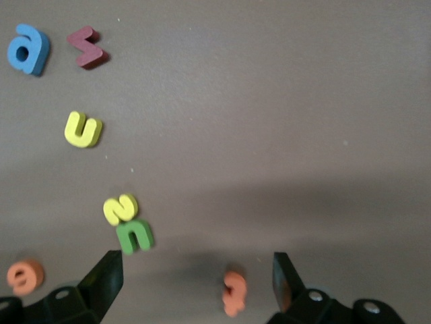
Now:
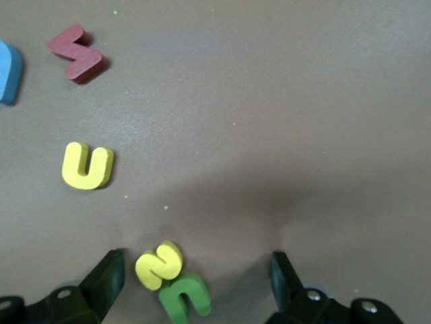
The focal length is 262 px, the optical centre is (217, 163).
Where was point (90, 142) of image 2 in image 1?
[87, 113]
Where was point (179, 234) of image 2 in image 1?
[138, 191]
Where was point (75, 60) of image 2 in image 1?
[84, 52]
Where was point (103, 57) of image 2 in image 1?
[104, 53]
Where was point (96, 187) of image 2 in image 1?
[86, 147]
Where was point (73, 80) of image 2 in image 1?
[81, 67]
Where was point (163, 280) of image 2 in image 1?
[120, 220]
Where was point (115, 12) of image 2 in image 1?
[118, 19]
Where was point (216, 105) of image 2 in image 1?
[180, 102]
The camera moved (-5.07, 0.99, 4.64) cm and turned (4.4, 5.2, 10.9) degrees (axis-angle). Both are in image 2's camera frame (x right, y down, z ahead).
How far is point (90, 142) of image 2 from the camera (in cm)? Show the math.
Match in image 1: (87, 113)
Lens distortion: small
With the camera's turn undone = (87, 113) rotated by (-4.4, -5.2, -10.9) degrees = (52, 160)
Shift in x = 52 − 90 = -38 px
Pixels from centre = 52 − 217 = -165 px
Depth = (focal length × move right − pixels from centre × move ahead) ÷ shift = (262 × (-5.07) − (-165) × 4.64) ÷ (-38) = (-1328.34 − (-765.6)) ÷ (-38) = -562.74 ÷ (-38) = 14.8 cm
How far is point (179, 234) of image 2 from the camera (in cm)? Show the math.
Match in image 1: (138, 191)
Lens distortion: small
With the camera's turn undone = (138, 191) rotated by (-4.4, -5.2, -10.9) degrees = (119, 230)
Shift in x = 119 − 179 = -60 px
Pixels from centre = 119 − 217 = -98 px
Depth = (focal length × move right − pixels from centre × move ahead) ÷ shift = (262 × (-5.07) − (-98) × 4.64) ÷ (-60) = (-1328.34 − (-454.72)) ÷ (-60) = -873.62 ÷ (-60) = 14.6 cm
